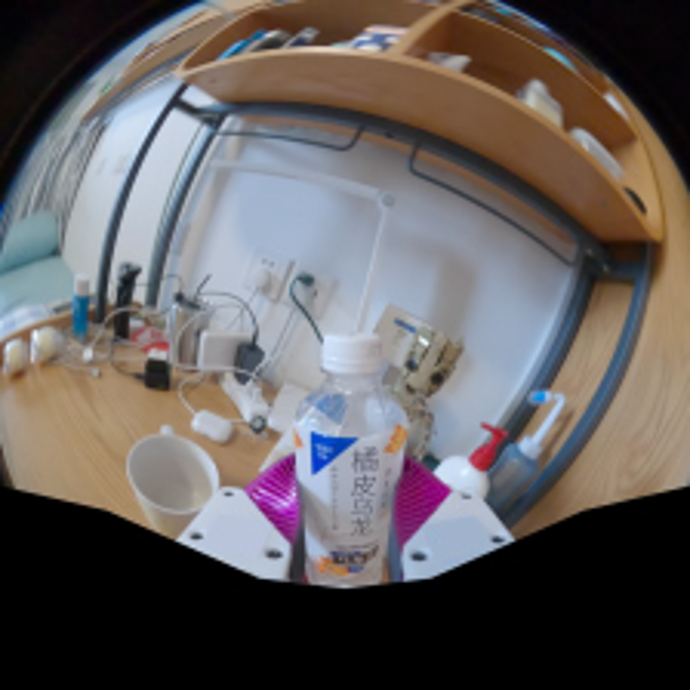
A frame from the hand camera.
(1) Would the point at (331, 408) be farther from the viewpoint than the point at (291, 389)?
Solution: nope
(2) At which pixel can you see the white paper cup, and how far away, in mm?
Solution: (174, 478), 213 mm
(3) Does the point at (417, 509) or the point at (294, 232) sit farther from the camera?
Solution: point at (294, 232)
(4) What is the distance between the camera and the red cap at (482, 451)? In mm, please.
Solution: 258
